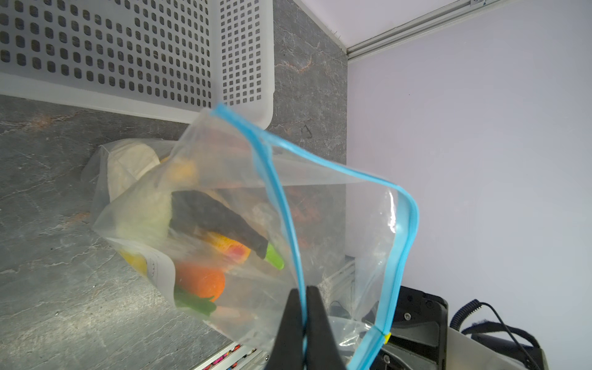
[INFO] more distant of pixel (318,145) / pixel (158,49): pixel (318,145)
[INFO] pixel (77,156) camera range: 24 centimeters
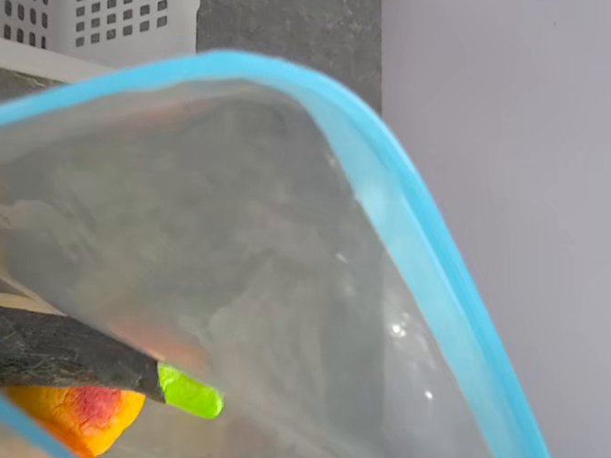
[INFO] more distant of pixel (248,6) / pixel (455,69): pixel (455,69)
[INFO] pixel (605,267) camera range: 74 centimeters
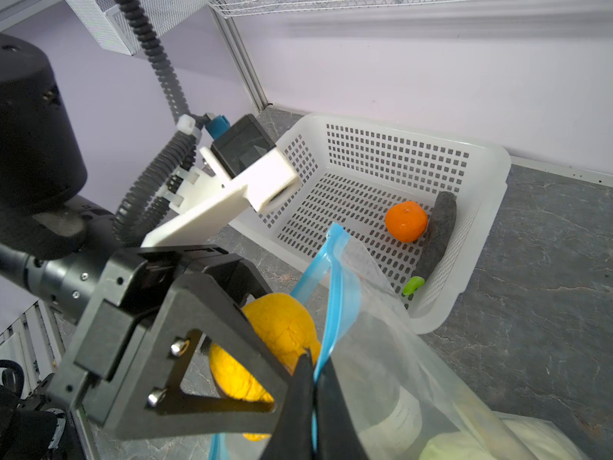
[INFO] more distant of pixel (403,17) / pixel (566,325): pixel (403,17)
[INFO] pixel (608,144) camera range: 35 centimeters
